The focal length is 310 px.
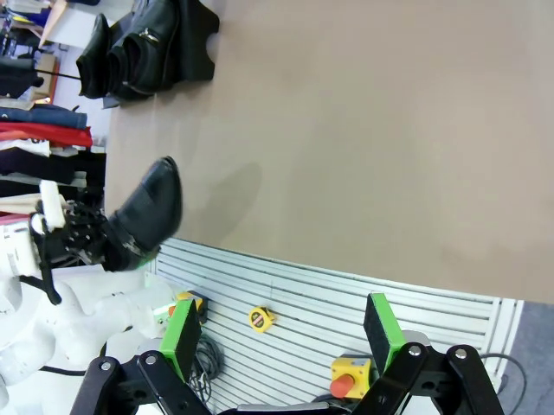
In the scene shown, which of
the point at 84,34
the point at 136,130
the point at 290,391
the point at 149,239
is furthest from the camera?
the point at 84,34

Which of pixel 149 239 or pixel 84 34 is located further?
pixel 84 34

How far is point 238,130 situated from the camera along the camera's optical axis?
0.582m

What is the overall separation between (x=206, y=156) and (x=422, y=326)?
1.791ft

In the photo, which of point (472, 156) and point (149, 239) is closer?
point (472, 156)

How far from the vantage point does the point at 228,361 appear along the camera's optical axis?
813 mm

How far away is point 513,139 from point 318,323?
51.7 centimetres

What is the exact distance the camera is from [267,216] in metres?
0.548

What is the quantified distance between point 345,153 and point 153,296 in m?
0.719

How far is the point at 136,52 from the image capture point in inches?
20.83

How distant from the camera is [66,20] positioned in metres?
2.594

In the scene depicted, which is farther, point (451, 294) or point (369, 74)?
point (451, 294)

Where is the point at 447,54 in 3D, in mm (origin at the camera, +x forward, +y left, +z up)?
(357, -241, 226)

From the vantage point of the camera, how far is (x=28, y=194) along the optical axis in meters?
1.365

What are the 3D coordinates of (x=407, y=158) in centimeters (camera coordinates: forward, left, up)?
(40.4, -18.1, 7.7)

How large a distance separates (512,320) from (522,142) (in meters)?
0.311

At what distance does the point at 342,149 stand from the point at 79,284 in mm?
1866

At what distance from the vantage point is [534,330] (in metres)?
0.384

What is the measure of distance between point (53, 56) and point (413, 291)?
7.471 meters

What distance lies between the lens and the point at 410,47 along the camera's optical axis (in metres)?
0.387

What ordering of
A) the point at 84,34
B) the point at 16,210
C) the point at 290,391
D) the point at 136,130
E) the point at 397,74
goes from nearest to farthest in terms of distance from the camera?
the point at 397,74 < the point at 290,391 < the point at 136,130 < the point at 16,210 < the point at 84,34

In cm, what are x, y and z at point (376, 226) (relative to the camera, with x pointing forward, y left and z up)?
(43.5, -14.3, -1.8)

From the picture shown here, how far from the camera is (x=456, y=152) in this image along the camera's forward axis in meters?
0.363
